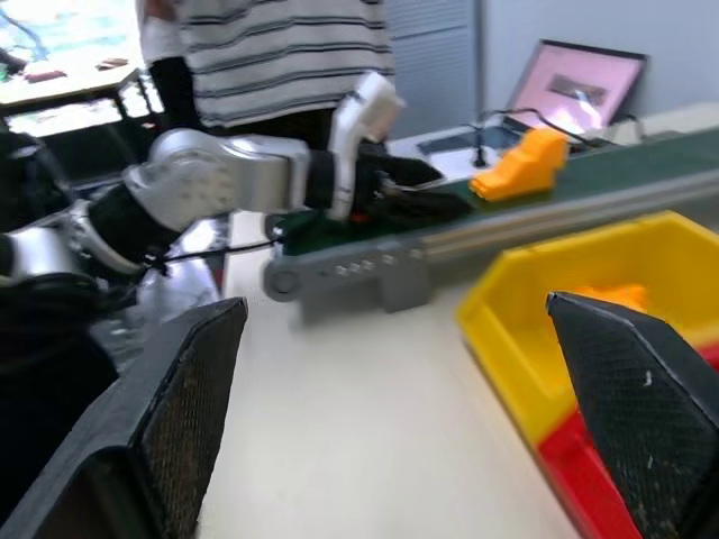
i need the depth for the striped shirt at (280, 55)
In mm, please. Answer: around 858 millimetres
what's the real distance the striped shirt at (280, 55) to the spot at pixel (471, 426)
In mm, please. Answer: around 803 millimetres
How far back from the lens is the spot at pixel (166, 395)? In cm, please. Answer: around 6.3 centimetres
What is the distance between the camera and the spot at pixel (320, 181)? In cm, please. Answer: around 35.6 centimetres
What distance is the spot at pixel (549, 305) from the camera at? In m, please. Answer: around 0.104 metres
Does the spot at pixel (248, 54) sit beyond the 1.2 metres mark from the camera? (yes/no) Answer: no
